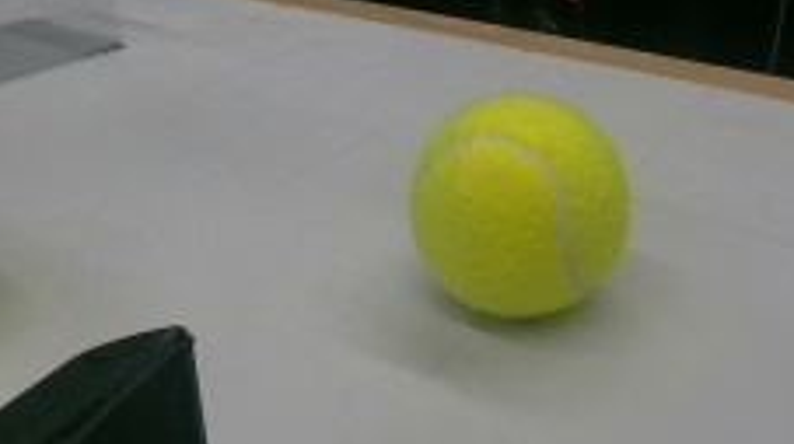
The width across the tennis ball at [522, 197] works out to 6 cm.
